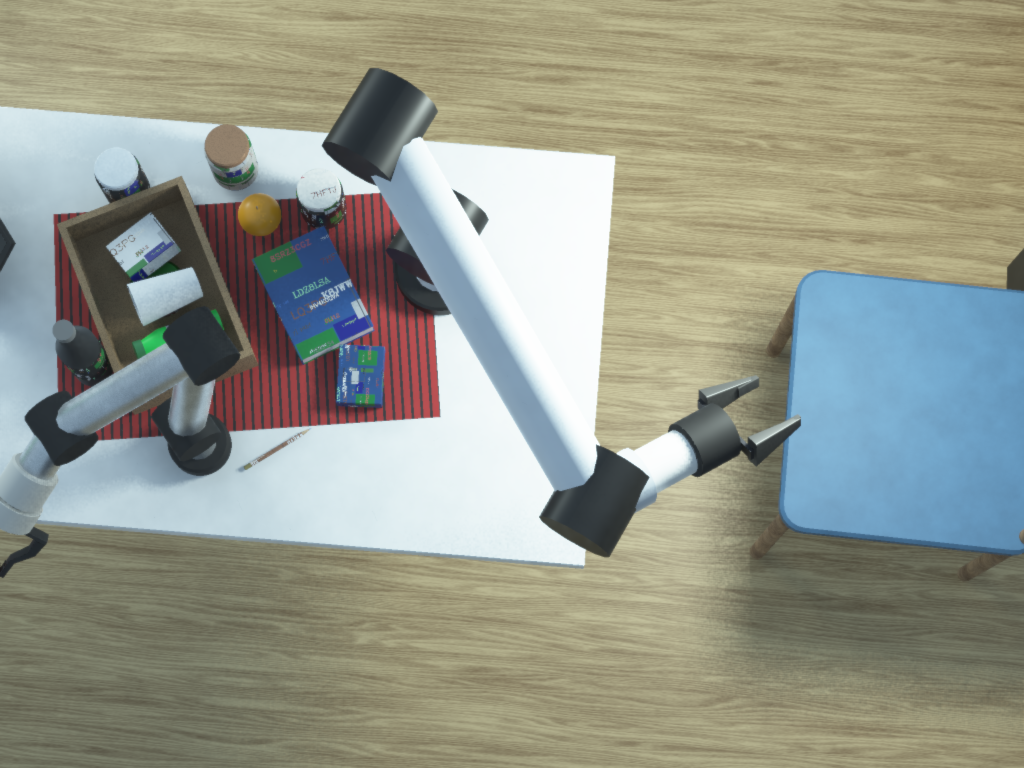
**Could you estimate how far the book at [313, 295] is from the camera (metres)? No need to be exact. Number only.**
3.1

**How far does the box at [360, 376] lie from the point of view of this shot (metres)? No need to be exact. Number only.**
3.1

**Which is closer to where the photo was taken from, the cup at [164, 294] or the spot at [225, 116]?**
cup at [164, 294]

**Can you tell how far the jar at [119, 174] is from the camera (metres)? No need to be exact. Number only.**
3.1

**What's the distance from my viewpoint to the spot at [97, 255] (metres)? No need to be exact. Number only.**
3.2

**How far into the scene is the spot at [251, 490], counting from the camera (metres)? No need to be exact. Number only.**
3.1

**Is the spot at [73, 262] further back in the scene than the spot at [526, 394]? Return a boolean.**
true

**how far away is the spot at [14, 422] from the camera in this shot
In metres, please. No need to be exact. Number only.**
3.1

